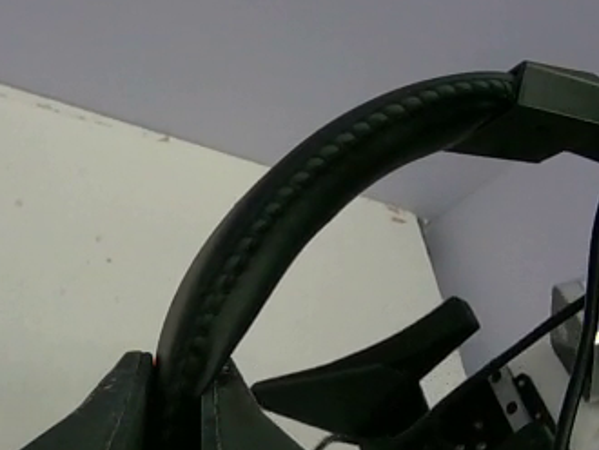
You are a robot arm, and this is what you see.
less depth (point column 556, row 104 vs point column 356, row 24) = point column 556, row 104
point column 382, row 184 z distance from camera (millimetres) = 1070
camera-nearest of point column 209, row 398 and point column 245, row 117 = point column 209, row 398
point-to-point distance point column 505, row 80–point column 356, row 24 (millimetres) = 696
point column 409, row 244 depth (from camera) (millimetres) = 1053
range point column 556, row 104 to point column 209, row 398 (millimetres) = 87
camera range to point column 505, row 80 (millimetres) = 140
